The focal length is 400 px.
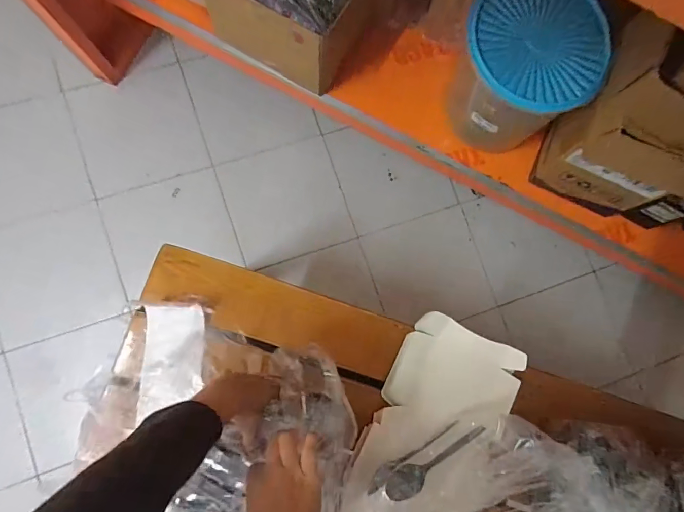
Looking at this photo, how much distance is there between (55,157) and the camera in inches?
44.02

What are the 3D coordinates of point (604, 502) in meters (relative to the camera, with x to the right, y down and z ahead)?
(0.315, 0.297, 0.452)

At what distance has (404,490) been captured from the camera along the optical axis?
52.1 centimetres

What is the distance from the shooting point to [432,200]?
1143 millimetres

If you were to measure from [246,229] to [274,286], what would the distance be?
1.759 feet

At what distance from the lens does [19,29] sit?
3.560 ft

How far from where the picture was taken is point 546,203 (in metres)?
1.062

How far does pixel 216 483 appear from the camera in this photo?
447 mm

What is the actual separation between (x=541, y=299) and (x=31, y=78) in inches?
59.56

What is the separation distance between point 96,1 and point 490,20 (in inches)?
33.92

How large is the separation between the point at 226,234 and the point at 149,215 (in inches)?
7.85

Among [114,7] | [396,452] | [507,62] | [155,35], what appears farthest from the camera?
[155,35]

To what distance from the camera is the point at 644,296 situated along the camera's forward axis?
1.070 m

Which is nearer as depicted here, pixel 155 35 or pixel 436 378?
pixel 436 378

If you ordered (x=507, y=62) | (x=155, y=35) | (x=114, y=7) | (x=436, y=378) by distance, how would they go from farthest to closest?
(x=155, y=35)
(x=114, y=7)
(x=507, y=62)
(x=436, y=378)

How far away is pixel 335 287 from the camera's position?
1102 mm

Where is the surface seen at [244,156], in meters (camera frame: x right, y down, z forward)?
(-0.259, -0.266, 1.112)

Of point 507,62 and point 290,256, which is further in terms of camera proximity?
point 290,256

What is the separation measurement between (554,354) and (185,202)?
1.109m

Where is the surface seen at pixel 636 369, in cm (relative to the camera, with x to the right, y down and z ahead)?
(82.8, 32.1, 106.9)

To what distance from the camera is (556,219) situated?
1.080 m

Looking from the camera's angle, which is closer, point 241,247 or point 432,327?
point 432,327

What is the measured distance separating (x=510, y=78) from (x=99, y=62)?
3.290ft
